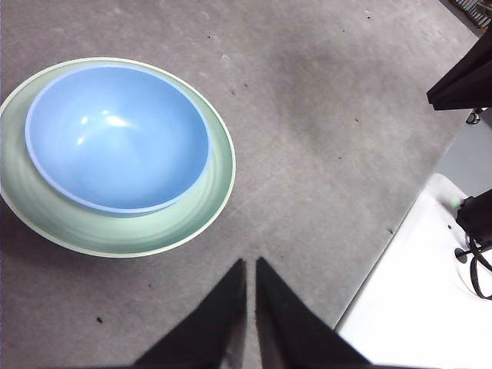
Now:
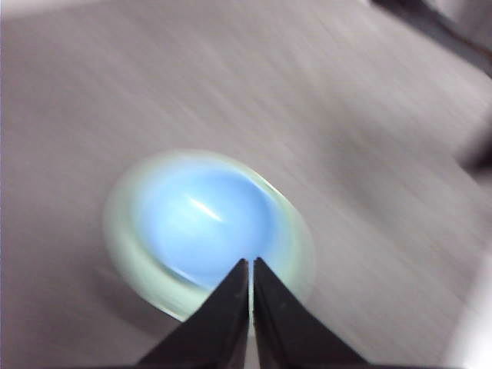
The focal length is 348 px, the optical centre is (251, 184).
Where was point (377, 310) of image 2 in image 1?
[307, 240]
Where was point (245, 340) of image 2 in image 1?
on the gripper
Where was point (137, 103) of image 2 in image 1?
out of view
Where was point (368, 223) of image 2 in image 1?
[308, 149]
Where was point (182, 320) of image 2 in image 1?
[84, 252]
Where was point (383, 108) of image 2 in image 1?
[337, 23]
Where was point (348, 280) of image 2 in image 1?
[282, 209]
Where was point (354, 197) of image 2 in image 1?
[296, 121]
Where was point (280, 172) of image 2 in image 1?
[217, 84]
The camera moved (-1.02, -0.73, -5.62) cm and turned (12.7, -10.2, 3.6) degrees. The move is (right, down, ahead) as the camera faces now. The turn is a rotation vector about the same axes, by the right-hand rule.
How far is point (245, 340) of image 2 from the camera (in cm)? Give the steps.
Match in image 1: it moves with the camera, so can't triangulate
Depth ≈ 11.0 cm
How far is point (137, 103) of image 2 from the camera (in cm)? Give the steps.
Match in image 1: out of view, so can't triangulate
Depth ≈ 51.4 cm
